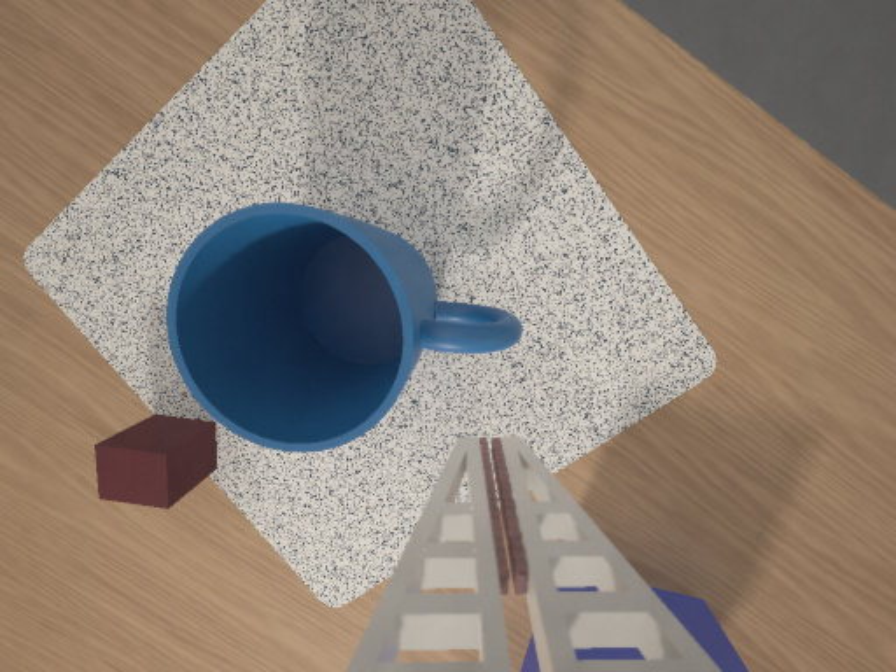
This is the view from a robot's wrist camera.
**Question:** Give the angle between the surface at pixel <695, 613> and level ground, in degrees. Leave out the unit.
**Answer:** 90

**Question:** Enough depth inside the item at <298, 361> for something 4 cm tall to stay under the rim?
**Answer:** Yes

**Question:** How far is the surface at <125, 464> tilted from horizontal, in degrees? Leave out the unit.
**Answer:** 0

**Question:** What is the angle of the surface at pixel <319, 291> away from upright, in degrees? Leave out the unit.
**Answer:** 90

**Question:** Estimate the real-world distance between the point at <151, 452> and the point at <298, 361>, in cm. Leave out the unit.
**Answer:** 8

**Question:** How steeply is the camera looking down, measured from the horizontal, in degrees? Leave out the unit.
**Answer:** 77

